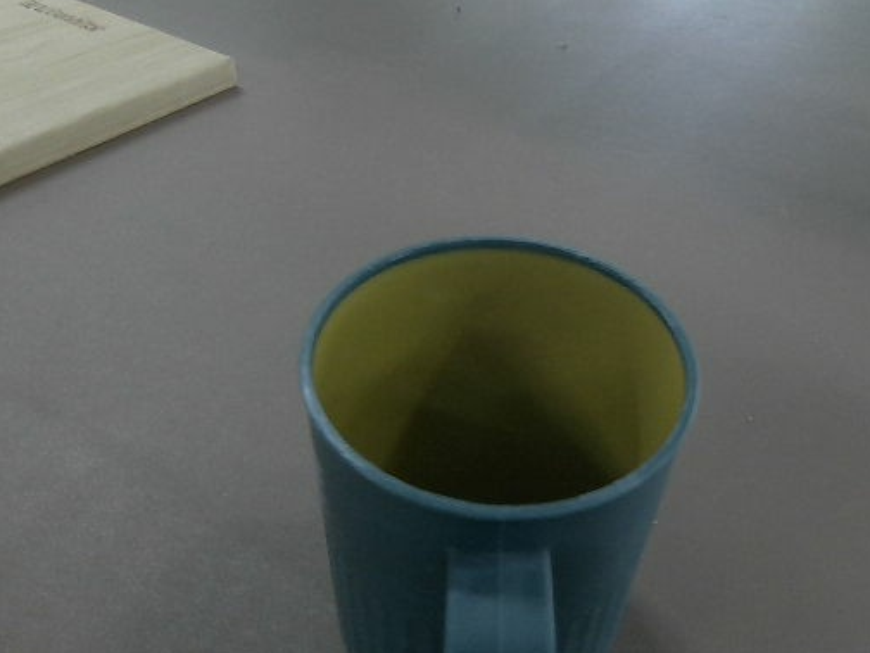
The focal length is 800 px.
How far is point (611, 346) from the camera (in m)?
0.198
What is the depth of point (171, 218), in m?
0.359
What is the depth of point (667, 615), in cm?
22.9
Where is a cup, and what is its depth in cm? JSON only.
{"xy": [498, 387], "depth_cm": 21.6}
